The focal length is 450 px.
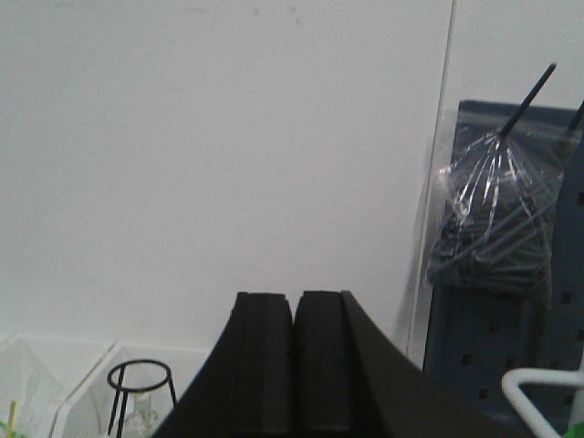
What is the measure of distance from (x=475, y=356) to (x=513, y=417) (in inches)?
4.70

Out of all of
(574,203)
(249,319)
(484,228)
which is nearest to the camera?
(249,319)

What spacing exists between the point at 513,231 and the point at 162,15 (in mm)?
596

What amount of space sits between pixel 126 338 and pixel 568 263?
708mm

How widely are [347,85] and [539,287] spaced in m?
0.403

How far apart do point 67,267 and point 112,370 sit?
19.7cm

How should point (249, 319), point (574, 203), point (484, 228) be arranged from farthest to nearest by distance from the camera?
point (574, 203)
point (484, 228)
point (249, 319)

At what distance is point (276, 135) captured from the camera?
697 mm

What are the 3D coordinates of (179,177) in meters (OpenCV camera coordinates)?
(-0.172, -0.043, 0.704)

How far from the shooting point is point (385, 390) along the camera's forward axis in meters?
0.074

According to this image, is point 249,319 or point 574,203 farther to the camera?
point 574,203

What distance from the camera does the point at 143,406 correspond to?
61.3cm

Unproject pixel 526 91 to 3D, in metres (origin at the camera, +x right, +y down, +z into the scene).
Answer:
(0.361, -0.172, 0.689)

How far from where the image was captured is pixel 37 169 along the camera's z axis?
701mm

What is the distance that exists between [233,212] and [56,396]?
41.1 cm

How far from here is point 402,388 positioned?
2.96 inches

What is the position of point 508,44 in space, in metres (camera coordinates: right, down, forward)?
(0.329, -0.241, 0.677)

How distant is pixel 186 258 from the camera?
721mm

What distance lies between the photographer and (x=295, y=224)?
715mm

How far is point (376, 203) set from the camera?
0.712 m

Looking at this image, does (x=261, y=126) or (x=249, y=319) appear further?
(x=261, y=126)

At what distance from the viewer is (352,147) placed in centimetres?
70.0

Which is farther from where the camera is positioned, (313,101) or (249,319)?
(313,101)
